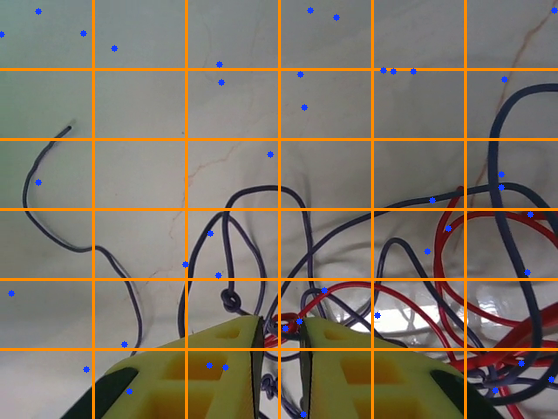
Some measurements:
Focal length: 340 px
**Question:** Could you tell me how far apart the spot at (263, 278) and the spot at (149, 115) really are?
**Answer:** 8.1 centimeters

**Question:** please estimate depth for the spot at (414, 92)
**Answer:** 10.0 centimeters

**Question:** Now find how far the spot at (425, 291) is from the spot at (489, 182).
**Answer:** 4.1 centimeters

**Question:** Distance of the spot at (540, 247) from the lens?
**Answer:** 9.8 centimeters

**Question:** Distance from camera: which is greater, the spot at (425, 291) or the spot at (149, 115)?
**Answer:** the spot at (149, 115)

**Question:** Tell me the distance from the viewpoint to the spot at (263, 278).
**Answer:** 13.9 centimeters

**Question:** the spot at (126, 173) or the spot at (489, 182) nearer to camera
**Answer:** the spot at (489, 182)

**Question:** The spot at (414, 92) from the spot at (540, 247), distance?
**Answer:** 5.8 centimeters

